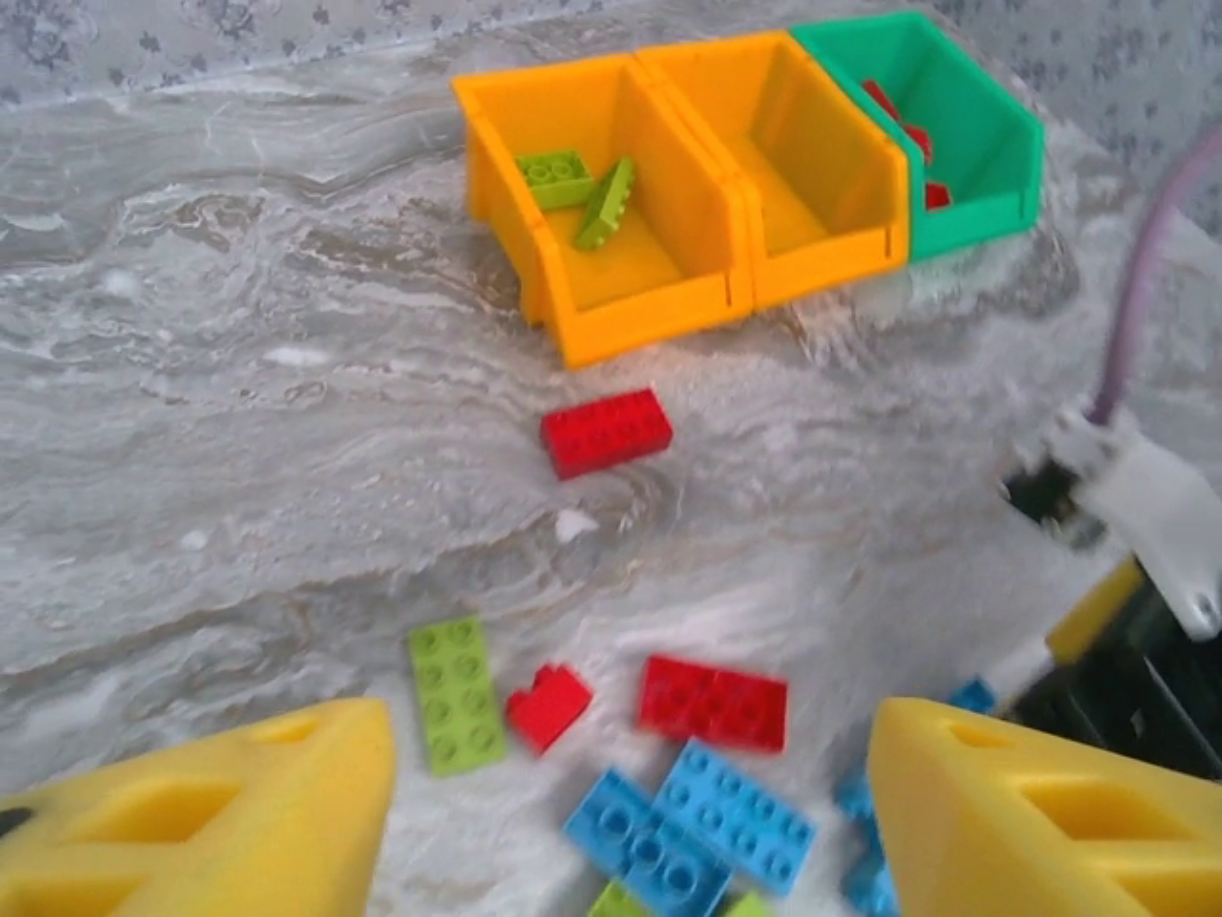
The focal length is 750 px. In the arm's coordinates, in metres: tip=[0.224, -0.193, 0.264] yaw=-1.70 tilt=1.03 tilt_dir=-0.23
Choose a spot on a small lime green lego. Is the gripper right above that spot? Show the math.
Small lime green lego: pixel (608, 201)
Where the gripper would land: (536, 878)
Error right in the picture ≈ 0.020 m
Error up in the picture ≈ 0.363 m
Picture right, in the arm's axes = (cos(yaw), sin(yaw)) = (cos(-1.70), sin(-1.70)) = (-0.129, -0.992)
Picture up, in the arm's axes = (-sin(yaw), cos(yaw)) = (0.992, -0.129)
Move = error right · picture right + error up · picture up = 0.020 · (-0.129, -0.992) + 0.363 · (0.992, -0.129) = (0.358, -0.067) m
Target = tip + move = (0.224, -0.193) + (0.358, -0.067) = (0.582, -0.260) m
Distance to move = √(0.358² + (-0.067)²) = 0.364 m
Lined up (within 0.02 m)? 0.364 ≥ 0.02, so no
